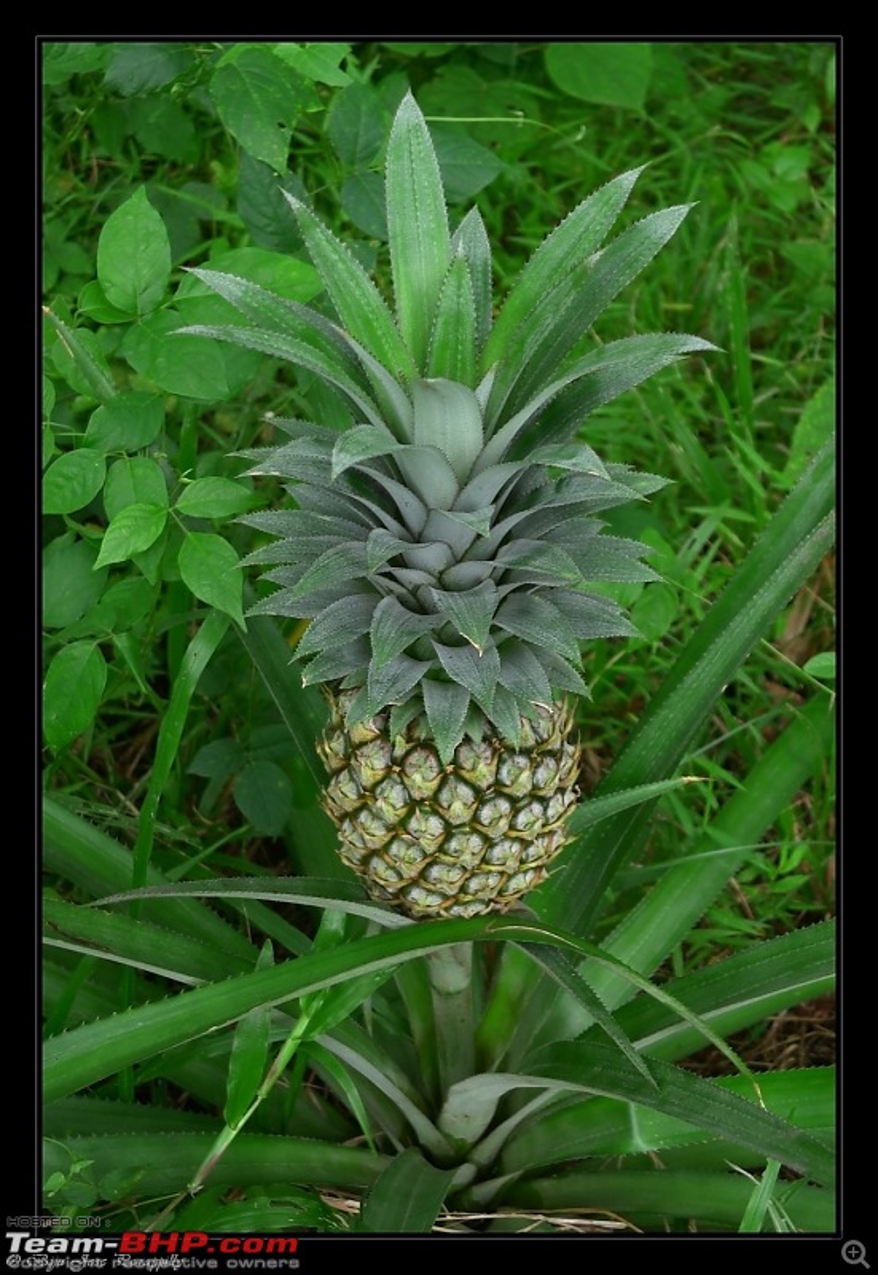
1. If I'm looking through this camera, how far away is the pineapple located at 454,528?
738 millimetres
2. closer to camera: the broad green leaf located at 415,225 or the long green leaf located at 697,684?
The broad green leaf
3. Is the gap between the camera and the spot at pixel 163,360 smaller than 600 millimetres?
No
4. Estimate how far from the lens the spot at pixel 247,756 is.
966 millimetres
5. If I'm looking through this camera, how far away is the spot at pixel 349,767?
774 millimetres
6. If I'm looking through this camera, how far away is the spot at pixel 432,217?
721 millimetres
7. Let me check the distance from the long green leaf located at 697,684 to the pineapple located at 454,528.
178 millimetres
